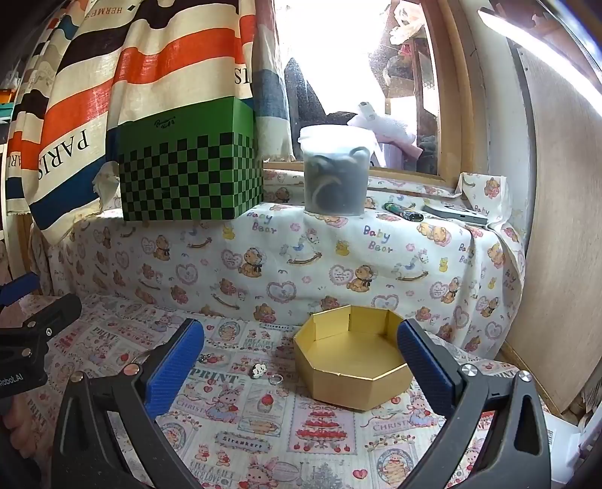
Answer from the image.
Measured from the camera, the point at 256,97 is 0.24 m away.
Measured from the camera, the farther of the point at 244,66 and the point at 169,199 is the point at 244,66.
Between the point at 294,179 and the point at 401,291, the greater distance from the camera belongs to the point at 294,179.
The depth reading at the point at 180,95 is 0.28 m.
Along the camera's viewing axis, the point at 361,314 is 0.27 m out.
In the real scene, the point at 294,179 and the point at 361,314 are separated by 0.22 m, point to point.
